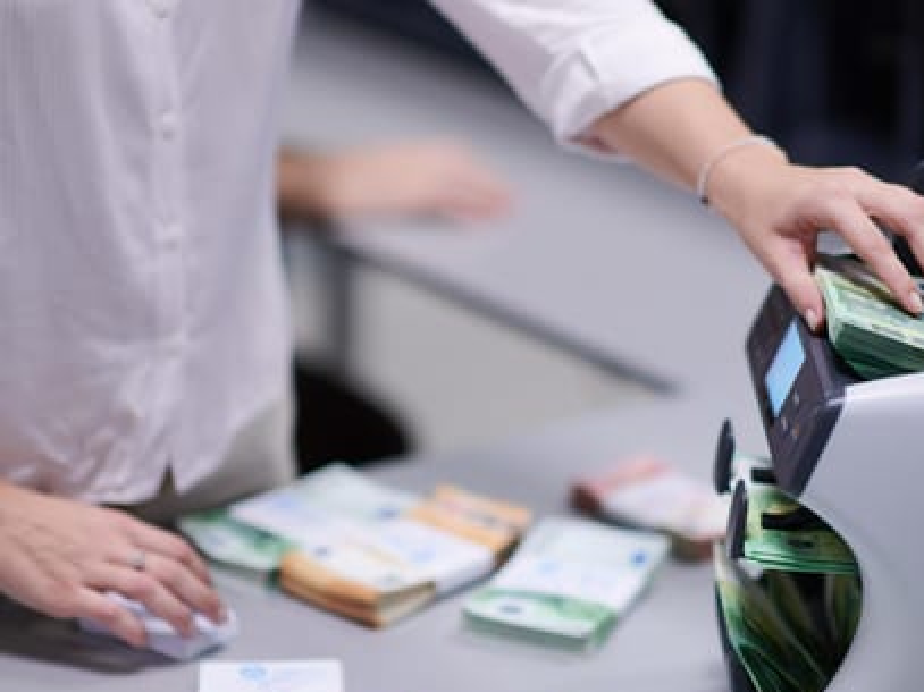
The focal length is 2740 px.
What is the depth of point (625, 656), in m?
1.823
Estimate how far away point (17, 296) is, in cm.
178.8
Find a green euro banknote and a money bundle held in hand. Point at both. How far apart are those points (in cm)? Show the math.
Green euro banknote: at (568, 581), depth: about 186.7 cm
Money bundle held in hand: at (877, 321), depth: about 164.9 cm
Gap across the image: about 25.5 cm
Depth gap = 186.7 - 164.9 = 21.8 cm
Distance = sqrt(gap across the image^2 + depth gap^2) = sqrt(25.5^2 + 21.8^2) = 33.5 cm
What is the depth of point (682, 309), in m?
2.398
